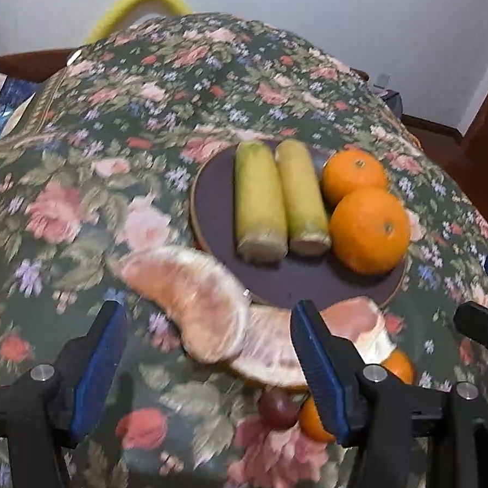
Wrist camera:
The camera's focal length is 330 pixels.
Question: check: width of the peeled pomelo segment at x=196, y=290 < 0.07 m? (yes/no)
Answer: Yes.

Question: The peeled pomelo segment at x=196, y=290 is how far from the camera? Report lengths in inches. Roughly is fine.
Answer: It's roughly 8 in from the lens.

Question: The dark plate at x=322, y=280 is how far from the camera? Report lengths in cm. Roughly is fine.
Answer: 25 cm from the camera.

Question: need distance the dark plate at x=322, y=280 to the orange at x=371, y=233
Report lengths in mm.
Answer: roughly 54 mm

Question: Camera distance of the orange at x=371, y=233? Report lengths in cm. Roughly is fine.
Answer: Approximately 22 cm.

